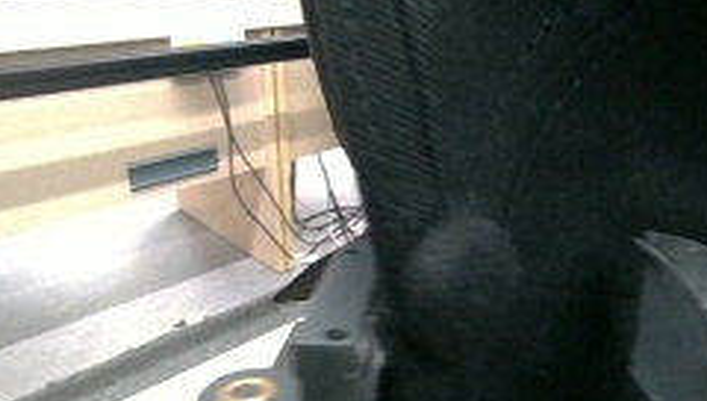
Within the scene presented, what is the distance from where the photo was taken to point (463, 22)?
0.09 m

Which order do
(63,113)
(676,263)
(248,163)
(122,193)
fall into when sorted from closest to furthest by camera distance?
(676,263) < (63,113) < (122,193) < (248,163)

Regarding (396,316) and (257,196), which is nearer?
(396,316)

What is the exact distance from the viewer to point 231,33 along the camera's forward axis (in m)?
1.52

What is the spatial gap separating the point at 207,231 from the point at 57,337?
0.61 meters

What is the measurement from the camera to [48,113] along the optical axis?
1378 mm

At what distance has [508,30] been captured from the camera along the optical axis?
0.09 meters

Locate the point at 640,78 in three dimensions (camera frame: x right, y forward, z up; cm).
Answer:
(4.8, 10.2, 2.1)

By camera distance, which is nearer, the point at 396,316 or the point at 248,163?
the point at 396,316

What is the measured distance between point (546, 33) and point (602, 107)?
0.055 ft

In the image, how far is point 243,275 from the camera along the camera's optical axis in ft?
6.15

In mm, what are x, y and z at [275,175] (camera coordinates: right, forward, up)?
(-202, 1796, 65)

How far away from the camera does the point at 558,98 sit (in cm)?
9.9

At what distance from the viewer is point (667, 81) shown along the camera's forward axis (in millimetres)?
104

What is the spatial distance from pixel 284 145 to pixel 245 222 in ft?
0.96

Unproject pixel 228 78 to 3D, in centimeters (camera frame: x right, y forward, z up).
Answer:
(-28.6, 160.1, 28.6)

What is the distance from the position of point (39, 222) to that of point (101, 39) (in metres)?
0.41

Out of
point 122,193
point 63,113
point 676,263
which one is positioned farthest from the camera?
point 122,193

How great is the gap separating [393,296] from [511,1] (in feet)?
0.15

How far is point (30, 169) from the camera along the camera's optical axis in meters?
1.39

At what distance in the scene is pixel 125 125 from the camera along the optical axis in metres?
1.49

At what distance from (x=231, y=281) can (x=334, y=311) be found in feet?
5.93

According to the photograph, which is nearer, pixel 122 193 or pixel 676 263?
pixel 676 263
